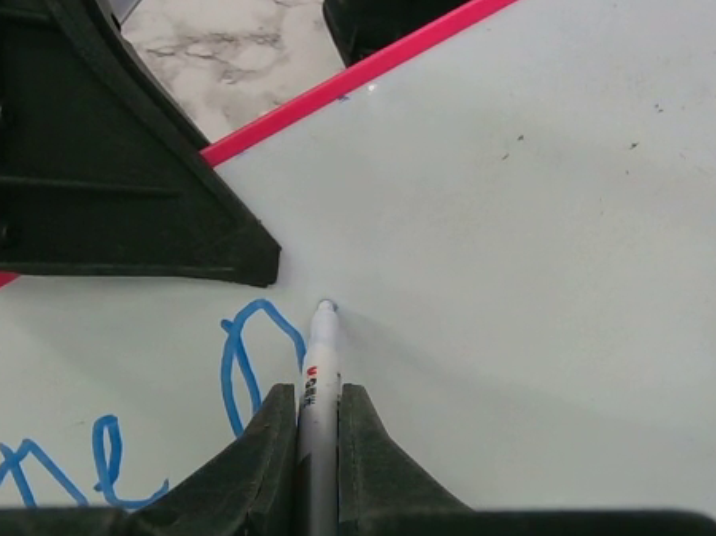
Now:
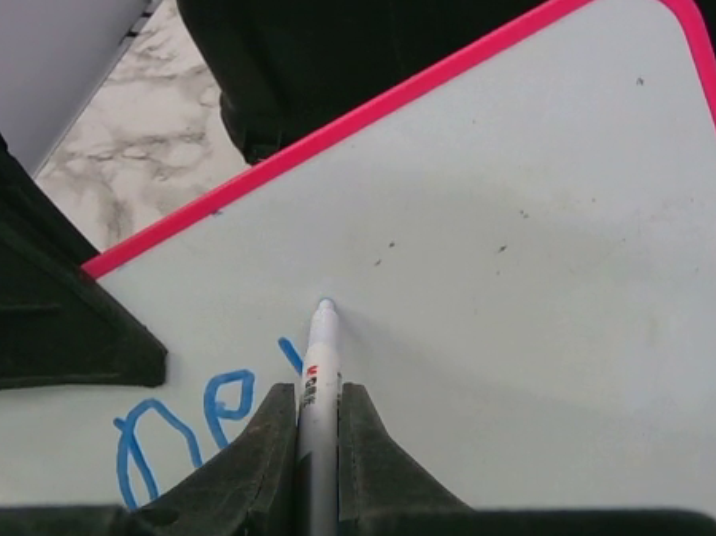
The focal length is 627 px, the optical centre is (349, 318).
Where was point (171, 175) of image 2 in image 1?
[239, 79]
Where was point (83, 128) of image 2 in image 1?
[142, 18]
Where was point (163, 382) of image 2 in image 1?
moved
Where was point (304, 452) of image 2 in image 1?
on the gripper
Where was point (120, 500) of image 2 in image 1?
hidden
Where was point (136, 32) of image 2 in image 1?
out of view
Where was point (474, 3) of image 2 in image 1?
out of view
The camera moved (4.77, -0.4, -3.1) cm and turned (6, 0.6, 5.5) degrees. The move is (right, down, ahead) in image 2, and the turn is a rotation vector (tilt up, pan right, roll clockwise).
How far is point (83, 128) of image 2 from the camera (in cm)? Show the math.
In image 1: (142, 18)
Lens distortion: small
Without the rotation = (142, 18) rotated by (-6, -0.6, -5.5) degrees = (120, 114)
Disparity in x = 120 - 83 = 37 px
Pixels from centre = 120 - 349 = -229 px
Depth = (focal length × move right - pixels from centre × move ahead) / disparity = (627 × 4.77 - (-229) × (-3.1)) / 37 = (2990.79 - 709.9) / 37 = 2280.89 / 37 = 61.6 cm
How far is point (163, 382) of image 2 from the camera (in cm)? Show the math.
In image 1: it moved, so can't triangulate
Estimated depth ≈ 19.2 cm
